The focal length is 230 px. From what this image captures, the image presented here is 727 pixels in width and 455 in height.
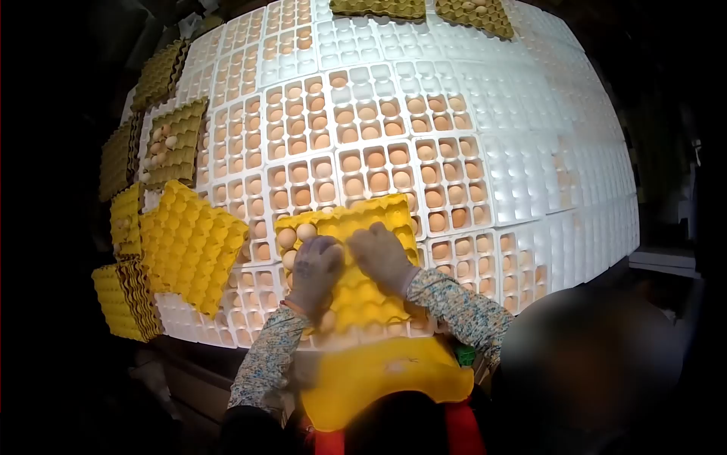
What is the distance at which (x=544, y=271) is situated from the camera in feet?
1.598

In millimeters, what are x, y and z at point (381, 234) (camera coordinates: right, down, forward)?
(47, 25, 432)

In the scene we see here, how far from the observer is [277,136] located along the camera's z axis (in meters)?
0.573

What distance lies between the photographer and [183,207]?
1.624 feet

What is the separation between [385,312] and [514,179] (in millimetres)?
478

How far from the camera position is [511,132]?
51.0 centimetres

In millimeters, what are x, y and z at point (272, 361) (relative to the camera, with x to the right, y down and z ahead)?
(-148, 249, 340)

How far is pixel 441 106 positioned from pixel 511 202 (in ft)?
1.040

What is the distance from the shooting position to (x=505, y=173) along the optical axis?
0.514m

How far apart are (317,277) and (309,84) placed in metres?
0.516

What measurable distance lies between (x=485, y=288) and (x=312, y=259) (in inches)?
18.01

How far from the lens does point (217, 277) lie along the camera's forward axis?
0.519 meters

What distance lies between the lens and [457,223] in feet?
1.860

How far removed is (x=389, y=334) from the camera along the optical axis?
529 millimetres

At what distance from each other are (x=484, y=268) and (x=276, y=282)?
1.771ft

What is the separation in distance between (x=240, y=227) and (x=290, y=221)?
0.153m

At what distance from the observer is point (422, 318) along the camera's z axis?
54.0 cm

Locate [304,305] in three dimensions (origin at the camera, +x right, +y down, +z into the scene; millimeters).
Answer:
(-97, 158, 407)
